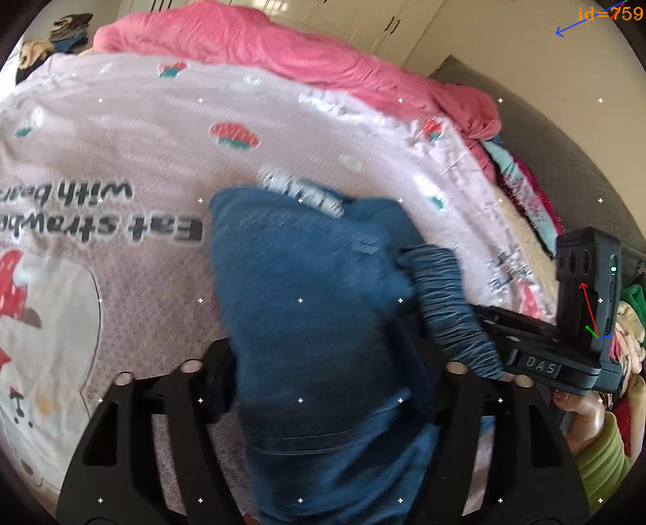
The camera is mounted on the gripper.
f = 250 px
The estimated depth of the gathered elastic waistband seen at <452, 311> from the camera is 12.1 cm.
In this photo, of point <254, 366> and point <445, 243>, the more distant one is point <445, 243>.
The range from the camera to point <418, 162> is 43.5 cm.
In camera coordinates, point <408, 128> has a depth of 52.1 cm.
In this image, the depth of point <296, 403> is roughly 7.2 cm.
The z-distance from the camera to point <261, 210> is 12.1 cm.
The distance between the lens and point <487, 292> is 27.4 cm.
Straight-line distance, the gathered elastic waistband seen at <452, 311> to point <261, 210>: 11.5 cm.
